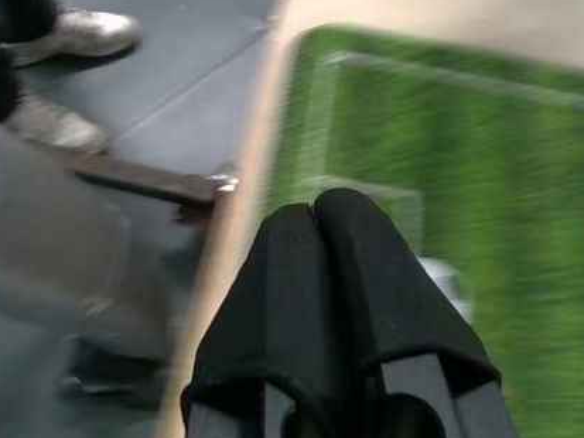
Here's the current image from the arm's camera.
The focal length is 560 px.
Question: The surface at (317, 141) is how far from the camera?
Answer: Somewhere near 162 millimetres.

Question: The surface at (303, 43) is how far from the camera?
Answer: Somewhere near 179 millimetres.

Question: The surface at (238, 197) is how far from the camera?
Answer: Somewhere near 155 millimetres.

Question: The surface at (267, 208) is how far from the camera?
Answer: Somewhere near 152 millimetres.

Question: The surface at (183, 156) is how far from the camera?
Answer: Somewhere near 875 millimetres.

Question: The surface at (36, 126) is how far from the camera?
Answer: Somewhere near 820 millimetres.

